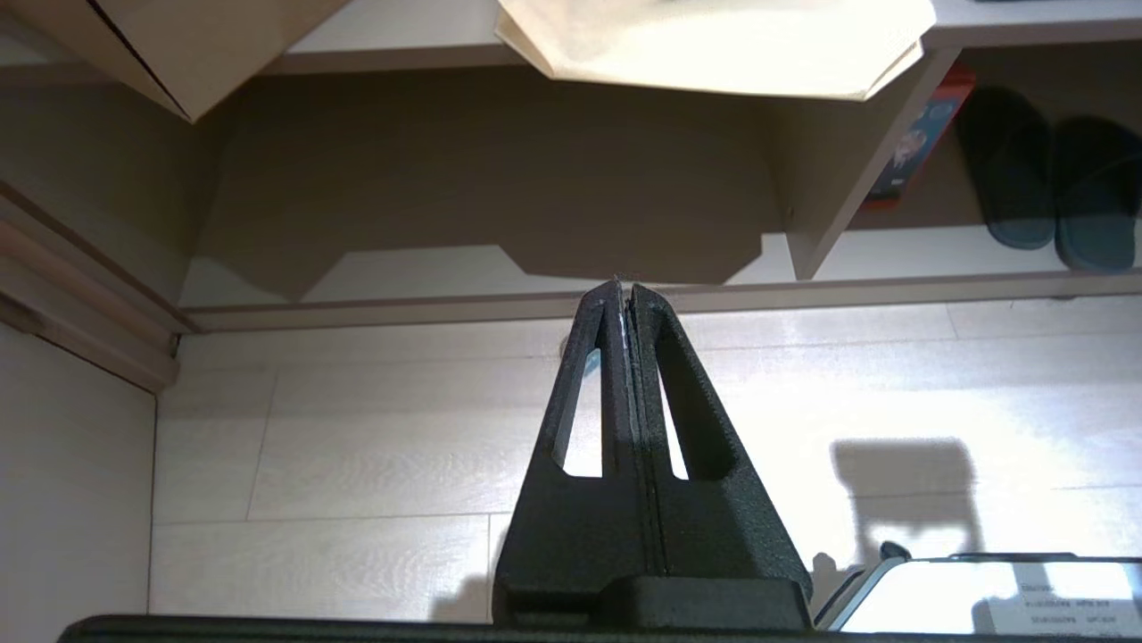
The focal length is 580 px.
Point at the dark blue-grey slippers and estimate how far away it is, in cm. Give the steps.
Location: (1043, 192)
Edge pixels: (970, 178), (1049, 157)
Apparent size = sqrt((1049 - 970)**2 + (178 - 157)**2) = 82 px
Physical size ~ 10.5 cm
Distance from the camera = focal length * physical size / apparent size = 580 * 10.5 / 82 = 74.3 cm
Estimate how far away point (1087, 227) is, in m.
0.734
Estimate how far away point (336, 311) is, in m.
0.748
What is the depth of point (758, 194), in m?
0.780
